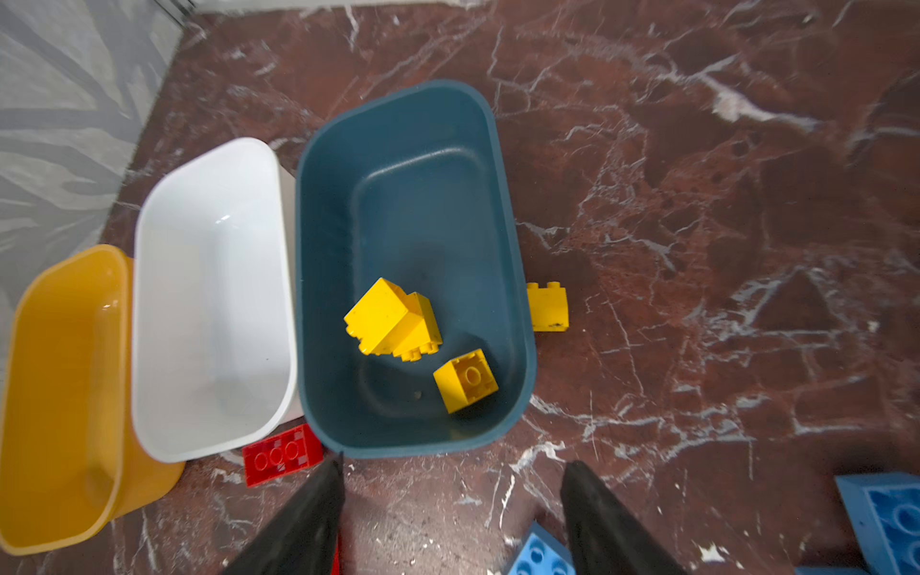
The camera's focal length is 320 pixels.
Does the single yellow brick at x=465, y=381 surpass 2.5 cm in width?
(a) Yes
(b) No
a
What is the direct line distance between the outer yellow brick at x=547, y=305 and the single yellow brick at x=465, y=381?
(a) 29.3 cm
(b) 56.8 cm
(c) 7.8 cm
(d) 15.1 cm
c
